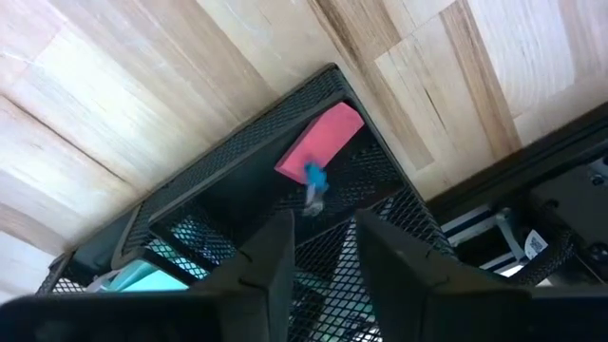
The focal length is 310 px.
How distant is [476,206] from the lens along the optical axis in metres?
0.172

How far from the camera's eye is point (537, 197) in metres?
0.148

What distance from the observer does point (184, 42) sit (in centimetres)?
12.6

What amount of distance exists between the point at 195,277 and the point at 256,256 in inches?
3.46

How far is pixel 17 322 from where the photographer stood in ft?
0.117

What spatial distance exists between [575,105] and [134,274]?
0.246 m

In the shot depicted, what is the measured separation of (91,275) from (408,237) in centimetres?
20.3

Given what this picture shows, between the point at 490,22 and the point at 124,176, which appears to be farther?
the point at 124,176

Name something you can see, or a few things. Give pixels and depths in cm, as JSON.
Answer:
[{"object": "small blue clip", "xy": [313, 178], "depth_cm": 15.4}]

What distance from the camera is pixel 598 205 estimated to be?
12.9 cm

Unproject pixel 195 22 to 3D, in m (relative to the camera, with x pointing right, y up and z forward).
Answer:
(-0.042, 0.058, 0.122)

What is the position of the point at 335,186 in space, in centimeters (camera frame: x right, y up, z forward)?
(1.8, -1.0, 16.2)

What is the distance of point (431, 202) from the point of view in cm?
18.8

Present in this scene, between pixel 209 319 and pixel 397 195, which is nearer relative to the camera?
pixel 209 319

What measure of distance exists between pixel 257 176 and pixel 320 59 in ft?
0.216

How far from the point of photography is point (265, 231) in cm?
8.6

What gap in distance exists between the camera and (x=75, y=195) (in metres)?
0.166

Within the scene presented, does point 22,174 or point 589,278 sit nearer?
point 589,278
